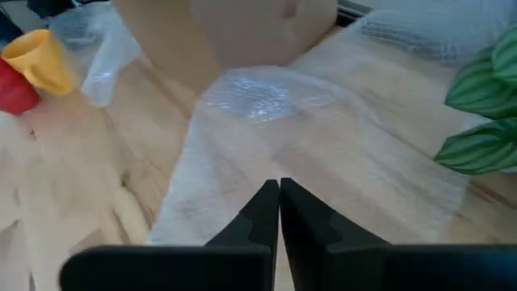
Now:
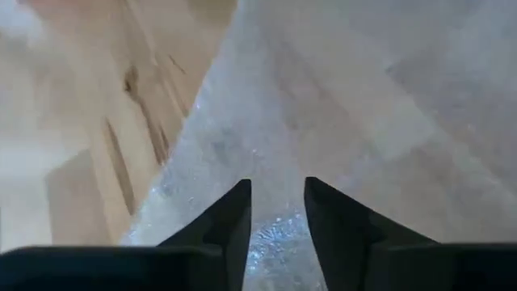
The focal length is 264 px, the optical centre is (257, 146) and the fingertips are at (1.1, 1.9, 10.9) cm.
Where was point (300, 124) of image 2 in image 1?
[227, 190]
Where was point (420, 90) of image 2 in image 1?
[288, 165]
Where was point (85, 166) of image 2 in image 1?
[98, 239]
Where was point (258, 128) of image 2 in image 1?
[207, 197]
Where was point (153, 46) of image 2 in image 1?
[138, 155]
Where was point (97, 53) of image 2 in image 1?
[98, 164]
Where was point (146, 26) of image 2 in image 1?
[131, 143]
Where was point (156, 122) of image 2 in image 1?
[145, 203]
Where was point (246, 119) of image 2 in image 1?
[199, 192]
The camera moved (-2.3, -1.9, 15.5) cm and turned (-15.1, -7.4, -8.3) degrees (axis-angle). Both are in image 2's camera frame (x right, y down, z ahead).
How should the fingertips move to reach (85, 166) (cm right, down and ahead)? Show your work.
Match in image 1: (98, 239)
Lens distortion: small
Corrected for the turn = (98, 239) rotated by (15.1, 7.4, 8.3) degrees = (141, 144)
Shift in x = 141 - 85 = 56 px
Pixels from centre = 141 - 257 = -116 px
Depth = (focal length * move right - pixels from centre * move ahead) / shift = (264 * (-2.3) - (-116) * 15.5) / 56 = (-607.2 - (-1798)) / 56 = 1190.8 / 56 = 21.3 cm
Right of the camera ≈ -14.1 cm
Down from the camera ≈ 1.7 cm
Offset = (right, down, depth) - fingertips = (-14.1, 1.7, 21.3) - (1.1, 1.9, 10.9) = (-15.2, -0.2, 10.4) cm
Between the fingers? no
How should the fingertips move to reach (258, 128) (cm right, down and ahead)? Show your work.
Match in image 1: (207, 197)
Lens distortion: small, but the point shifts too little to triangulate reliably
Depth ≈ 18.6 cm
Right of the camera = (x - centre x) * depth / focal length = (258 - 257) * 18.6 / 264 = 0.1 cm
Down from the camera = (y - centre y) * depth / focal length = (128 - 146) * 18.6 / 264 = -1.3 cm
Offset = (right, down, depth) - fingertips = (0.1, -1.3, 18.6) - (1.1, 1.9, 10.9) = (-1.0, -3.2, 7.7) cm
Between the fingers? no
